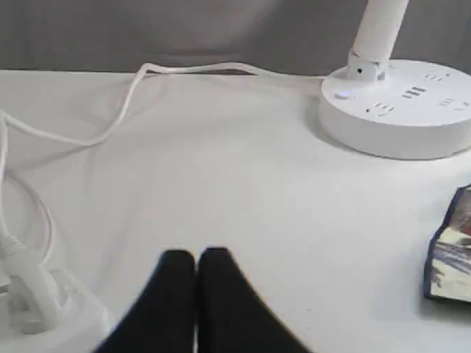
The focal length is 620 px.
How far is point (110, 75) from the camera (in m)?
0.72
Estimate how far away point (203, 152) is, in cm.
55.1
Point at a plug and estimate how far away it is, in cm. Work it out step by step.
Position in the image: (37, 299)
Opposite edges: (24, 245), (43, 331)
Apparent size = sqrt((43 - 24)**2 + (331 - 245)**2) = 88 px
Real size ~ 4.7 cm
Depth = focal length * real size / apparent size = 620 * 4.7 / 88 = 33.1 cm
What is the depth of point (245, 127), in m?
0.59
